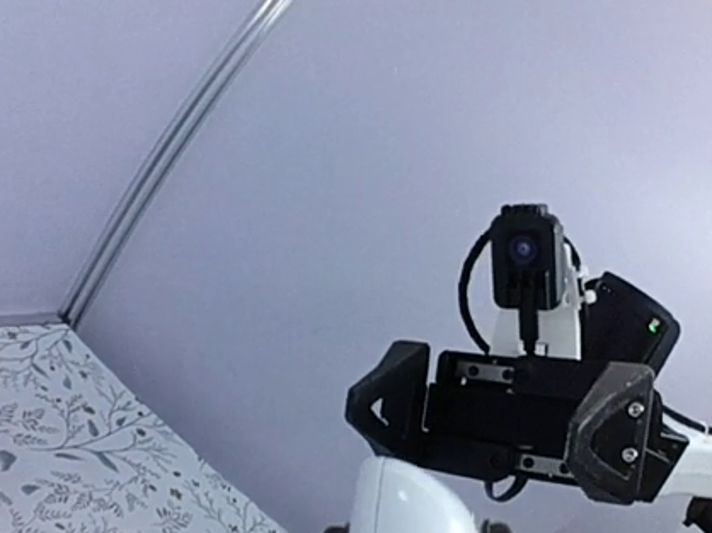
Query: Estimate how far the spot at (627,188) lies from the spot at (188,17) in the physical scene.
[a] 61 cm
[b] 129 cm
[c] 89 cm
Result: [a] 61 cm
Query: Which of the spot at (627,188) and the spot at (406,390) is at the front, depth-wise?
[a] the spot at (627,188)
[b] the spot at (406,390)
Result: [b] the spot at (406,390)
Query: Give an estimate of the distance between the spot at (2,285) and the spot at (268,392).
[a] 76 cm
[b] 40 cm
Result: [b] 40 cm
Query: The spot at (268,392) is how far from the camera?
[a] 43 cm
[b] 79 cm
Result: [b] 79 cm
Query: Along the viewing direction, how far away is the spot at (160,87)?
[a] 126 cm
[b] 74 cm
Result: [b] 74 cm
